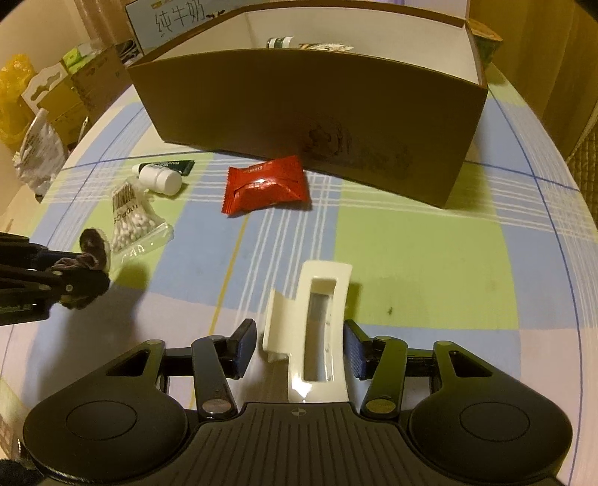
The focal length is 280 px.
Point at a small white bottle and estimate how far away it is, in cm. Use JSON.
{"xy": [159, 179], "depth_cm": 25.2}
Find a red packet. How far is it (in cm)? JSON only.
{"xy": [264, 184], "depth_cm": 22.5}
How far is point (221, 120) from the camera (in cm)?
24.4
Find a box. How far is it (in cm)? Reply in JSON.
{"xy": [387, 113], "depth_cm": 16.7}
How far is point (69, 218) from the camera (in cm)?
28.5
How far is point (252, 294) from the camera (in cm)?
20.0
